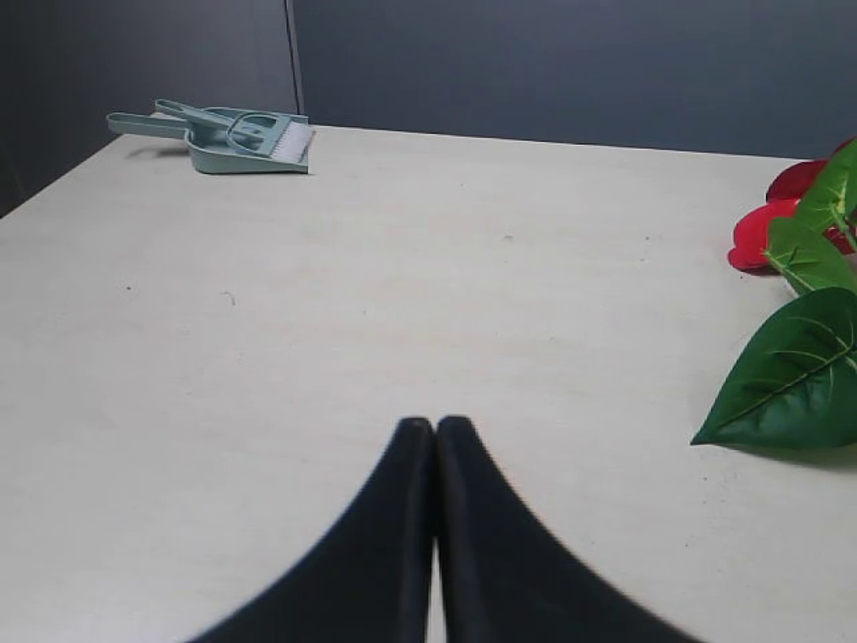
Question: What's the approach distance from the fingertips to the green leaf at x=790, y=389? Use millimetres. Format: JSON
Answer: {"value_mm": 195}

